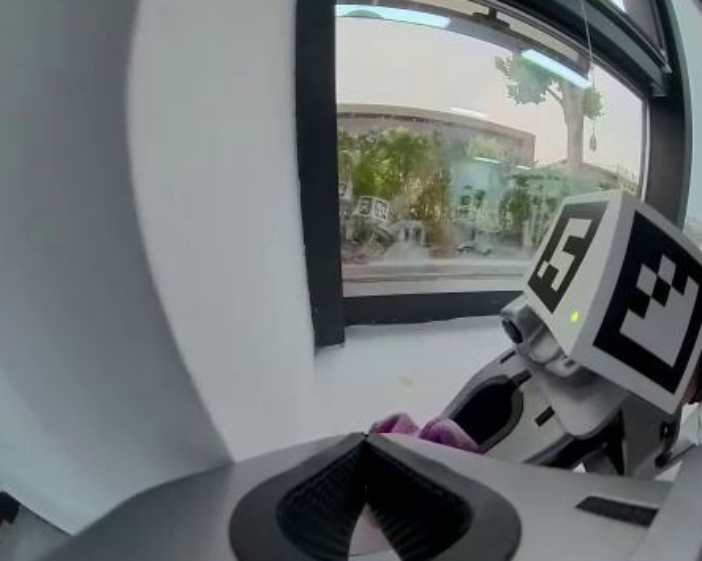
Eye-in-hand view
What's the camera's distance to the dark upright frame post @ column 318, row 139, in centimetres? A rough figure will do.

24 centimetres.

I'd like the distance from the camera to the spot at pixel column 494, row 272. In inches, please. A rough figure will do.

18 inches.

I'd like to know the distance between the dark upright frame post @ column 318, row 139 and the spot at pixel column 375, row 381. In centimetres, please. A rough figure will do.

27 centimetres.

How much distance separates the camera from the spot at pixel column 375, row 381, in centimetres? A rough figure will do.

25 centimetres.

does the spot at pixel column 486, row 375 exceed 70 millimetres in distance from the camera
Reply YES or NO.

YES.

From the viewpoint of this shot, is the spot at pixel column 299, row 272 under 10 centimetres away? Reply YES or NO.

NO.

